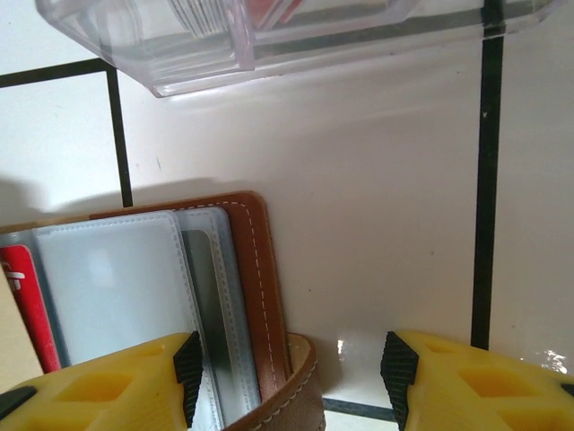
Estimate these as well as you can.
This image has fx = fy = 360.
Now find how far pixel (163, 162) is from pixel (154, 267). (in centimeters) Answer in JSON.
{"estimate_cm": 3.0}
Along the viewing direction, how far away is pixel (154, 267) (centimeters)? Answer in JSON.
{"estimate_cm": 9.9}
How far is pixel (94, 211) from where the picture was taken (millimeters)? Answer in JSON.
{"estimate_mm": 115}
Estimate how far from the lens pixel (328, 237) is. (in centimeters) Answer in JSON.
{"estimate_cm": 9.2}
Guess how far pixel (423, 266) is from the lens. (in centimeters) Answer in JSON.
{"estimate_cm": 8.5}
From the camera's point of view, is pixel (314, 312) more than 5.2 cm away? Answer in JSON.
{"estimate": true}
